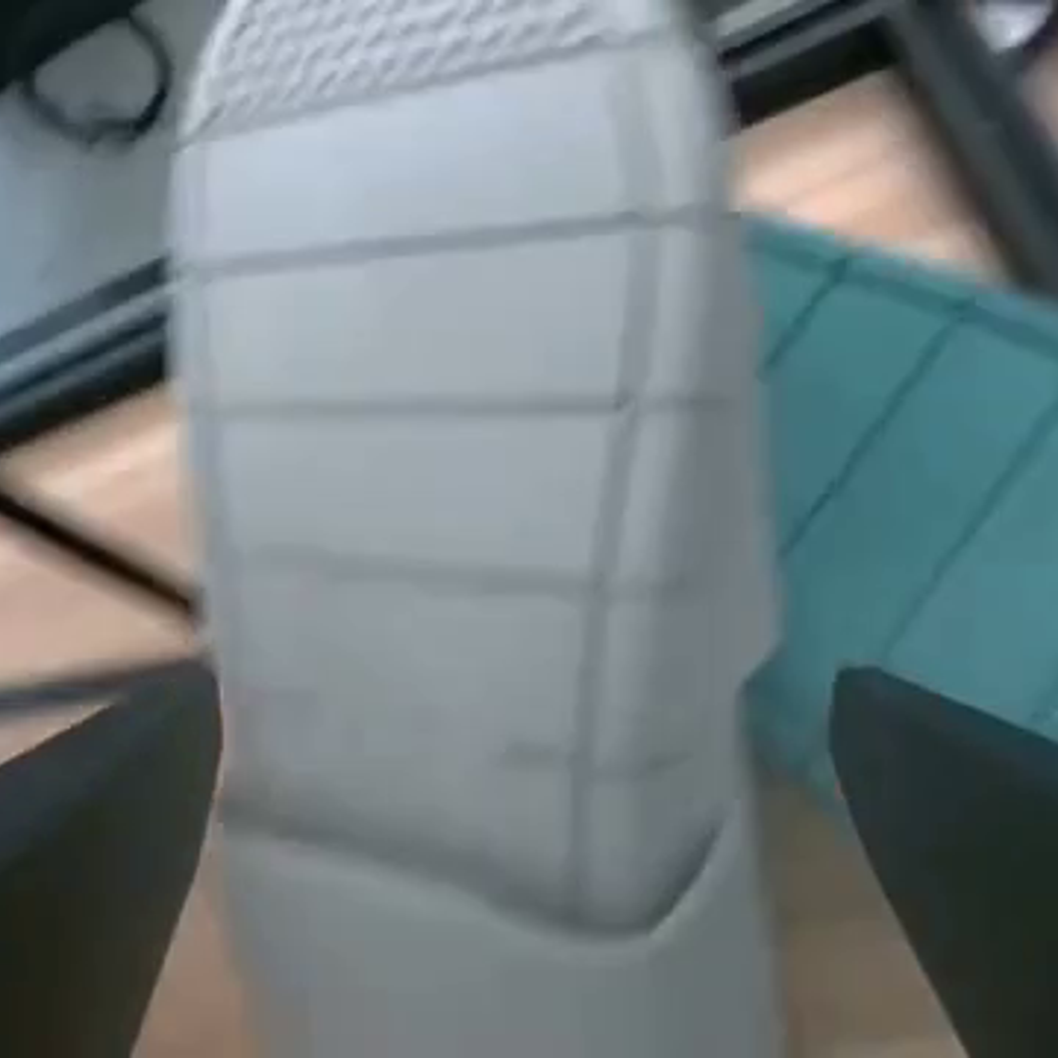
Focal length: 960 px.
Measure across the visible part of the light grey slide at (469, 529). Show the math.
True size ≈ 9.9 cm
Endpoints: (206, 541), (761, 517)
Apparent size = √((761 − 206)² + (541 − 517)²) = 556 px
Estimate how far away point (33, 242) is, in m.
1.973
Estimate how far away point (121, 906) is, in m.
0.081
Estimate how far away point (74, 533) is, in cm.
22.8
